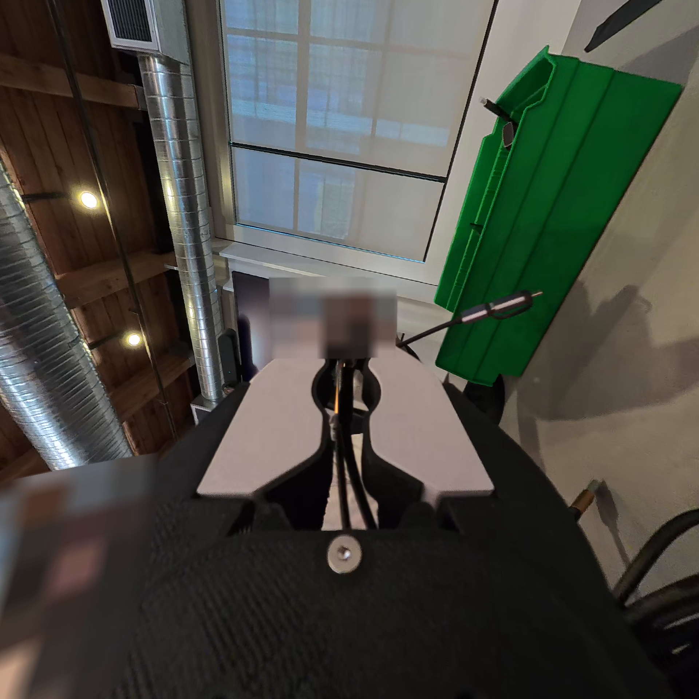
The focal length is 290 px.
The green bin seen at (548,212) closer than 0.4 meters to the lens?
yes
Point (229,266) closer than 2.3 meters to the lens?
no
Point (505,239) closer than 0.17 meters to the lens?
no
